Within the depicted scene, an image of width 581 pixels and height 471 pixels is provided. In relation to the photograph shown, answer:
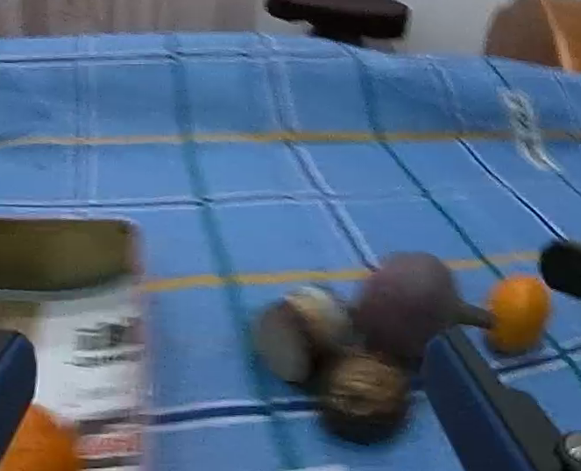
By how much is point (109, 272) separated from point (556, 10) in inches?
60.66

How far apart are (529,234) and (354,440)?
0.213 meters

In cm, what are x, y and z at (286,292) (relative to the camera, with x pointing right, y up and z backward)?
(-0.2, -2.9, -26.7)

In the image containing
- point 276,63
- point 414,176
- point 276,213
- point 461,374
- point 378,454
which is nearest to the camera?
point 461,374

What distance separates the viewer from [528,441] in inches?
3.09

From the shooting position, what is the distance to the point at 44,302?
0.234 meters

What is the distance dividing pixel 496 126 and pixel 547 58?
1086 millimetres

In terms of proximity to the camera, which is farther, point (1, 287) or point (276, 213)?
point (276, 213)

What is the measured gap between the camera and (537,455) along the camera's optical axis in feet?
0.245

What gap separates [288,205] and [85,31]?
126.9 cm

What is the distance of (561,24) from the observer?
1.290 meters

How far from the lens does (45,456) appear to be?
0.456 feet

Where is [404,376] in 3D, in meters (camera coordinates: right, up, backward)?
(0.046, -0.056, -0.207)

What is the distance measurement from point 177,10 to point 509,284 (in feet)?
6.393

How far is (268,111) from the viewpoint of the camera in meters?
0.410

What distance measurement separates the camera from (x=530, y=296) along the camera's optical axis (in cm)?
24.3

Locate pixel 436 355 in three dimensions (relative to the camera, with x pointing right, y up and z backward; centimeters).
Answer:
(3.2, -2.6, -11.1)

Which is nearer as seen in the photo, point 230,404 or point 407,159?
point 230,404

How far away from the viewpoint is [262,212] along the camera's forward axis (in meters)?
0.326

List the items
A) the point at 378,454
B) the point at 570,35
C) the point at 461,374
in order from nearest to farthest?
the point at 461,374
the point at 378,454
the point at 570,35

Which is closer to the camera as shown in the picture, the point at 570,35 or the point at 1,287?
the point at 1,287

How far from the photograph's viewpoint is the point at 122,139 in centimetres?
37.2

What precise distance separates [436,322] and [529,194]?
223mm
